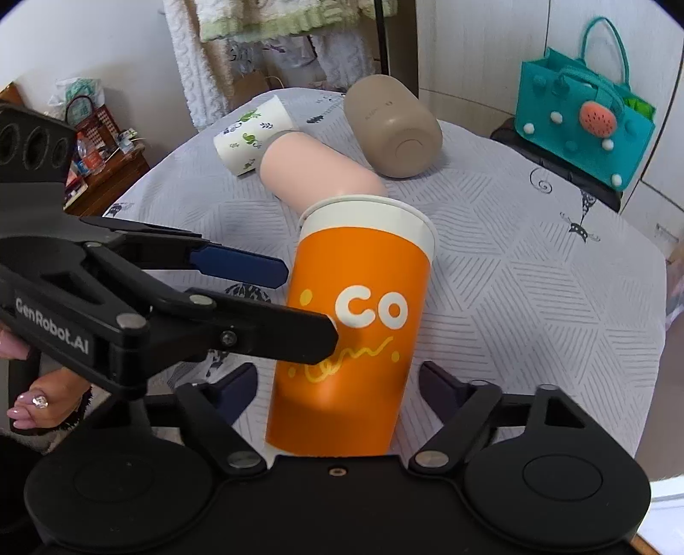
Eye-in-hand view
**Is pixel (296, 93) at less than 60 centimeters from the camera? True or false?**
True

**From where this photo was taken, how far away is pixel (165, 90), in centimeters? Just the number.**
104.1

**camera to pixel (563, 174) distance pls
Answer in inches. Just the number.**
20.1

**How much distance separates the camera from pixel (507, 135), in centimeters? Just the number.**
58.1

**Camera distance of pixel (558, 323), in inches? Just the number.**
7.5

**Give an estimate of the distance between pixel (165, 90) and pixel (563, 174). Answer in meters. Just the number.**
1.490

